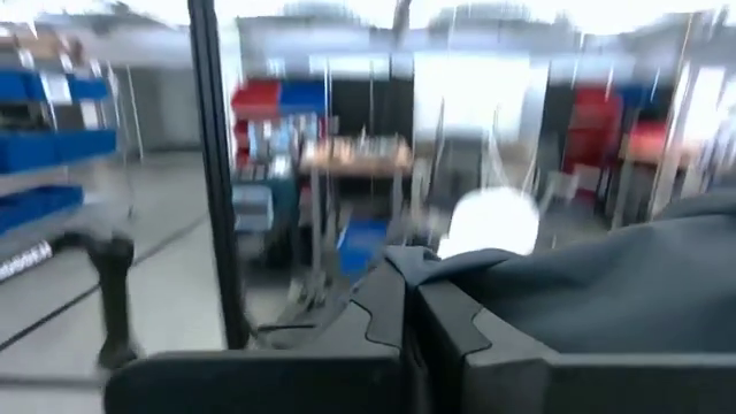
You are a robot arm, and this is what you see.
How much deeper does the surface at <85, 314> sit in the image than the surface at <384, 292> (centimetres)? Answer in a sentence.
It's 252 cm deeper.

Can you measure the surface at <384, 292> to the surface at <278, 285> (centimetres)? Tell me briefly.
Estimated: 293 cm.

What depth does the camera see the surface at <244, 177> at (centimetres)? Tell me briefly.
Around 268 cm.

